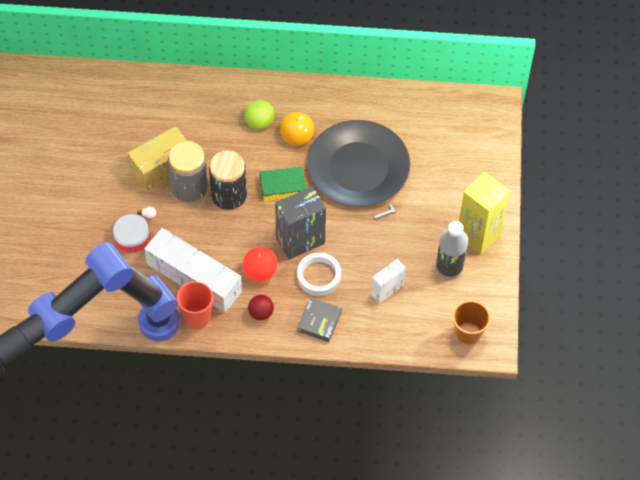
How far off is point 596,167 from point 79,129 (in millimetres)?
1587

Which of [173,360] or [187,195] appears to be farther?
[173,360]

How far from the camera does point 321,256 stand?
12.404 feet

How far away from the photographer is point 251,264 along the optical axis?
3723 millimetres

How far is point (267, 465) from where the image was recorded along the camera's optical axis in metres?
4.358

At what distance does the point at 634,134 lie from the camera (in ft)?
15.986

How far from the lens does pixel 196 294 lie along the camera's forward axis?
3.697 metres

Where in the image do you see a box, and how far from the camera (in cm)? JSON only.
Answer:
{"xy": [319, 320], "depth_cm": 370.4}

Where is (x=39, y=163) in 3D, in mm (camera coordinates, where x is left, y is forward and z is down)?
(645, 3921, -176)

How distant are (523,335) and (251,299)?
1102 millimetres

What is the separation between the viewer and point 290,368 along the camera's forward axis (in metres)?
4.494

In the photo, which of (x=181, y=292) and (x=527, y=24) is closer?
(x=181, y=292)

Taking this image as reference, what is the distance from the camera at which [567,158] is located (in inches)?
190.14

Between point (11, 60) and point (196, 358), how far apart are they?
955mm

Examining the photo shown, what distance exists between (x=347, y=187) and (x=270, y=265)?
29.6 centimetres

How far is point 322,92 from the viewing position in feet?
13.216

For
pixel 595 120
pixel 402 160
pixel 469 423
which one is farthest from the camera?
pixel 595 120

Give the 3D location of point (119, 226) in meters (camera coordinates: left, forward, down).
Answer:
(0.447, 3.800, -0.030)
